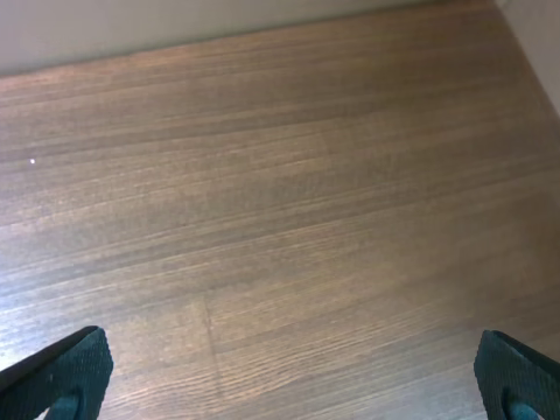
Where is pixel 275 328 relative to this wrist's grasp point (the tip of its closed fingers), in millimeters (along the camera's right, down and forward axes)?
(-7, 79, 270)

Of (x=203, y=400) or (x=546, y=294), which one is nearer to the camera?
(x=203, y=400)

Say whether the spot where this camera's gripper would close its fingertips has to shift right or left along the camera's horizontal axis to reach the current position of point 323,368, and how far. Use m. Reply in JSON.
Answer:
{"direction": "right", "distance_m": 0.038}

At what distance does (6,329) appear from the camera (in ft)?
1.12

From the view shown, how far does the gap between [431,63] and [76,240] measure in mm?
460

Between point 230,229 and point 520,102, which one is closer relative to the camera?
point 230,229

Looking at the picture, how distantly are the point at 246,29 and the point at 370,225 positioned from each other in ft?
0.92

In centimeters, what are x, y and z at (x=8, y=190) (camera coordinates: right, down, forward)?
(-26.6, -1.9, 37.9)

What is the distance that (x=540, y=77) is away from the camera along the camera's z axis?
485 mm

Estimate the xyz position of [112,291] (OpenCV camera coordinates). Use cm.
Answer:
(-15.7, 7.6, 36.1)

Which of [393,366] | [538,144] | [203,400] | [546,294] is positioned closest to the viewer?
[203,400]

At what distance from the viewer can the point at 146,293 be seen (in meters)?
0.36

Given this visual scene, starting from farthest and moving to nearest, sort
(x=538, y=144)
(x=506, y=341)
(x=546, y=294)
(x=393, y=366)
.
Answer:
(x=538, y=144)
(x=546, y=294)
(x=393, y=366)
(x=506, y=341)

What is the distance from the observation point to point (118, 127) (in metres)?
0.41

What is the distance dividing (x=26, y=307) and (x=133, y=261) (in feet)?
0.33

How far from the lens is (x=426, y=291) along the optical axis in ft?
1.27

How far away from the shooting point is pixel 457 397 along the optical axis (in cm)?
36.1

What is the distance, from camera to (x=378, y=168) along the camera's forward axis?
0.42 m

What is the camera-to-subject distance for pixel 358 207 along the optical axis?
40.9cm

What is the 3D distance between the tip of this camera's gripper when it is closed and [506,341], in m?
0.05

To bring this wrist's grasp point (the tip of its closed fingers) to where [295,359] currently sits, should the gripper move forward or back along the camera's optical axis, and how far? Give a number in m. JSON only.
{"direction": "forward", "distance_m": 0.263}

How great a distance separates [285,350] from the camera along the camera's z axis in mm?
359

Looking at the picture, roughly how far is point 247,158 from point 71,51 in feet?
0.73

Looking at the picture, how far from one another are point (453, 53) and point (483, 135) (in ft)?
0.40

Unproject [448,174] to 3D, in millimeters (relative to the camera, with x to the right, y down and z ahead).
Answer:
(196, -41, 432)

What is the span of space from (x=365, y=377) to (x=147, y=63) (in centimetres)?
40.9

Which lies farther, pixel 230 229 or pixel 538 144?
pixel 538 144
